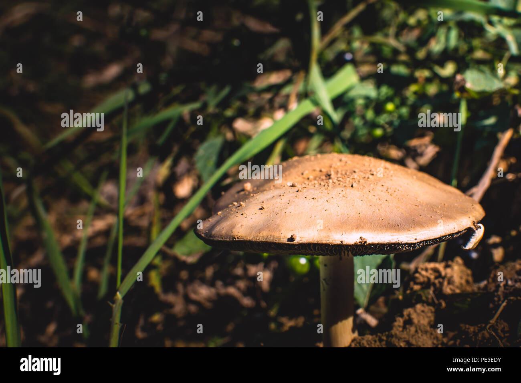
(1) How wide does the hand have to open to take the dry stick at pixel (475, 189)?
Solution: 4 mm
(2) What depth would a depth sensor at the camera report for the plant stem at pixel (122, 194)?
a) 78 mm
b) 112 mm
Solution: b) 112 mm
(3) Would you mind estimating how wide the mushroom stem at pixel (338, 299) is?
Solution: 9 mm
